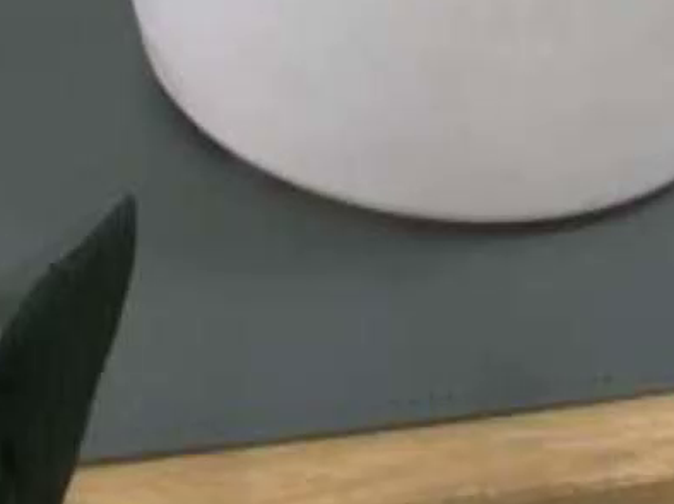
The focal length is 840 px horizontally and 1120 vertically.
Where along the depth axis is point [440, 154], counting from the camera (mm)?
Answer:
198 mm.
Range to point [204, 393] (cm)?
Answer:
17.3 cm.
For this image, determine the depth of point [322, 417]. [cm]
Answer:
16.9 cm.
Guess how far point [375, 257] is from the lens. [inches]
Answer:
8.0 in.
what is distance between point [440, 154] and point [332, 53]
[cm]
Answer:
3.1 cm.
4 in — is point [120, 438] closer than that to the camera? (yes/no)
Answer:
No.
